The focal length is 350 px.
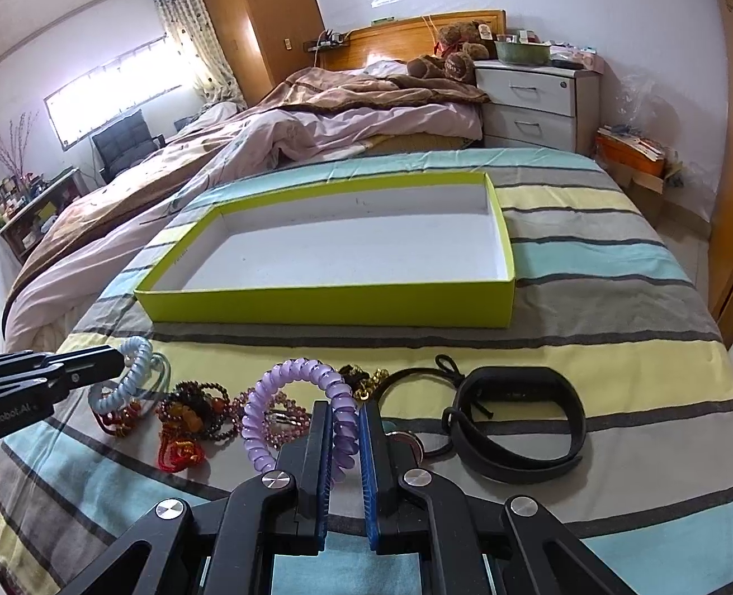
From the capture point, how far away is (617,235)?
23.0 cm

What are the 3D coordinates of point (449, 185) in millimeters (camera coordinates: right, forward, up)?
(73, 286, 99)

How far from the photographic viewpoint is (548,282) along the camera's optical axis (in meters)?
0.206

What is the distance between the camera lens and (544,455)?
0.127m

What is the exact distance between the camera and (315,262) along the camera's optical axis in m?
0.268

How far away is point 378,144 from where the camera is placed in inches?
38.75

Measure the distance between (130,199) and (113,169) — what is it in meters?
1.856

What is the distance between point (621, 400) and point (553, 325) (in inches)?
2.41

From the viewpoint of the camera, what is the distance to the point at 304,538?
0.195ft

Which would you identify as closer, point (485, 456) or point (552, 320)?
point (485, 456)

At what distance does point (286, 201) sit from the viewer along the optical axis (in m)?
0.330

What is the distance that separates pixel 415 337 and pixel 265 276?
13.7cm

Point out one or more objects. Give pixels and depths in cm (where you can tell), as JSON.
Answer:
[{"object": "striped tablecloth", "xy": [624, 341], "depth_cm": 15.8}, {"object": "thin black hair elastic", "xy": [441, 371], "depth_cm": 17.1}, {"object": "black wristband", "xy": [518, 415], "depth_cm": 14.5}, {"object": "purple coil hair tie", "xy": [266, 404]}]

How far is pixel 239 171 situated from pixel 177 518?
81.5cm

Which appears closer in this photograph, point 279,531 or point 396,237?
point 279,531

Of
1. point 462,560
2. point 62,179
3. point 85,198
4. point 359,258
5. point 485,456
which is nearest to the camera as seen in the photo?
point 462,560

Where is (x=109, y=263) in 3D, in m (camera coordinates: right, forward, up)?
(-0.544, 0.583, 0.086)

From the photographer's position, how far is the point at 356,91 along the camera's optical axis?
1.251 m
